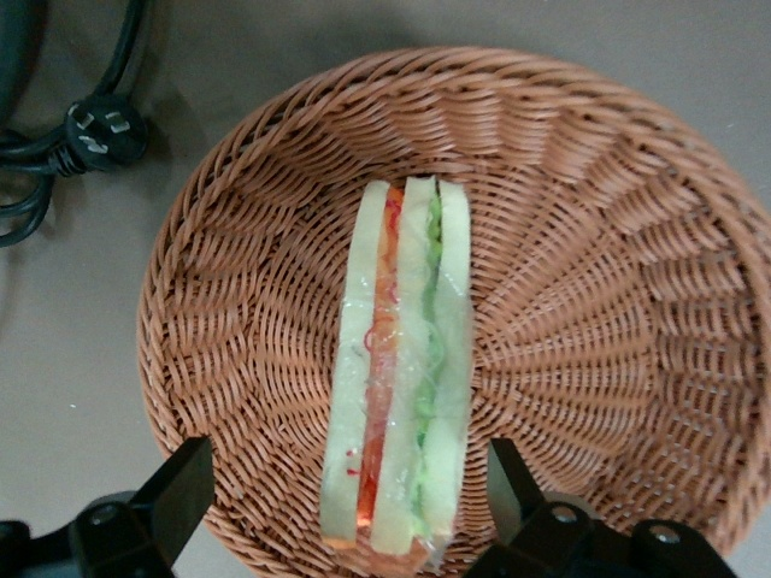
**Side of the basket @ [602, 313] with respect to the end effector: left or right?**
Right.

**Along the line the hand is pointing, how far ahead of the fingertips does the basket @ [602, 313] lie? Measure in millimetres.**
Around 72 mm.

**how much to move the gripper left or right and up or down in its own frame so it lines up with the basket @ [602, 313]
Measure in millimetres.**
Right: 118 mm and up: 32 mm.

